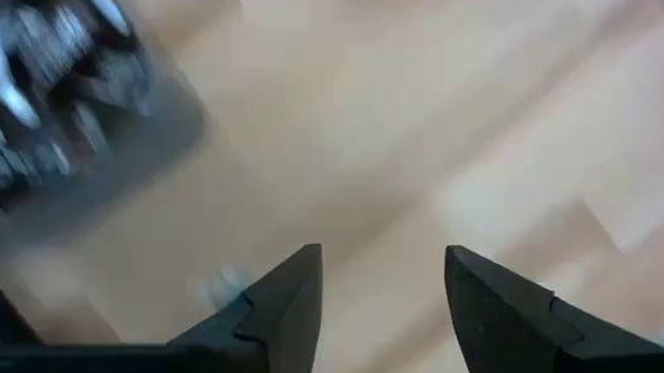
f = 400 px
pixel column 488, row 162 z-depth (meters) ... 0.215
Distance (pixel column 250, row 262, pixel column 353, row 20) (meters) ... 0.143
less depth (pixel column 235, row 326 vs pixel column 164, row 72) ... pixel column 235, row 326
